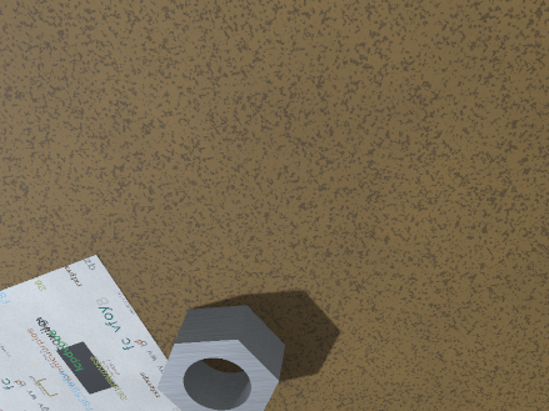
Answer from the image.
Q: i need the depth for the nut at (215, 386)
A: Approximately 10.1 inches
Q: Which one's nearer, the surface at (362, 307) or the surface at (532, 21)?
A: The surface at (532, 21)
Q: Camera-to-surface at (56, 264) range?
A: Approximately 9.9 inches
